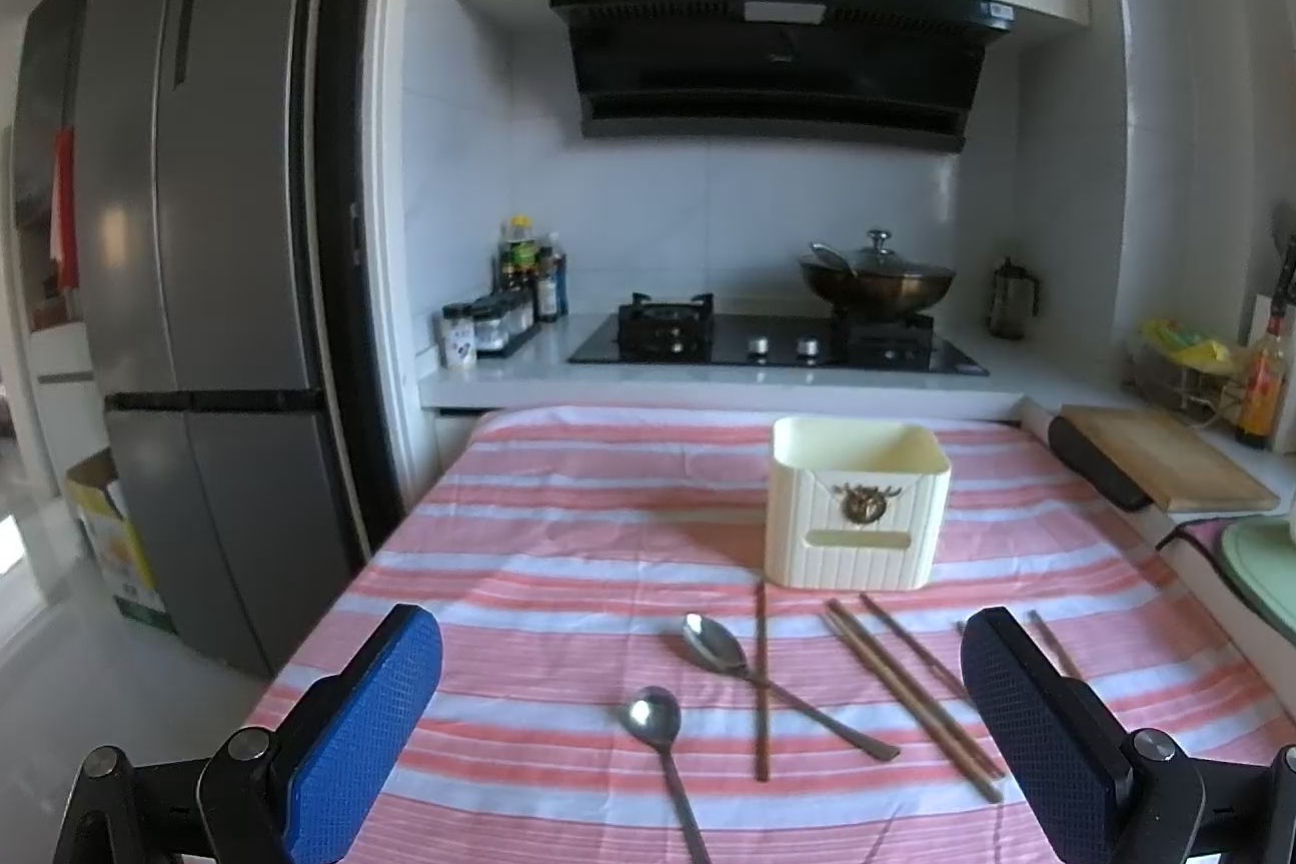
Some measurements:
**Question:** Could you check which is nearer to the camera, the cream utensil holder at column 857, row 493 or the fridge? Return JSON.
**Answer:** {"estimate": "cream utensil holder"}

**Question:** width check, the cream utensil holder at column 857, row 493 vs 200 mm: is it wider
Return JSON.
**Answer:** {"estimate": false}

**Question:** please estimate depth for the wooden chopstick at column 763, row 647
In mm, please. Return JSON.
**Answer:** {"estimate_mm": 489}

